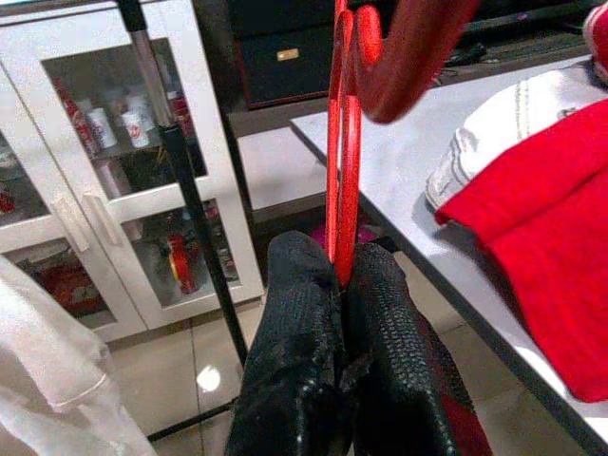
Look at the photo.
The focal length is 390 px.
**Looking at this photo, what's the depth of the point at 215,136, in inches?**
35.3 inches

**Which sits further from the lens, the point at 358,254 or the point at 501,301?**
the point at 501,301

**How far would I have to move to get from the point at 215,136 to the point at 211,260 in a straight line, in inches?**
14.9 inches

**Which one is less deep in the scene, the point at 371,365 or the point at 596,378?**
the point at 371,365

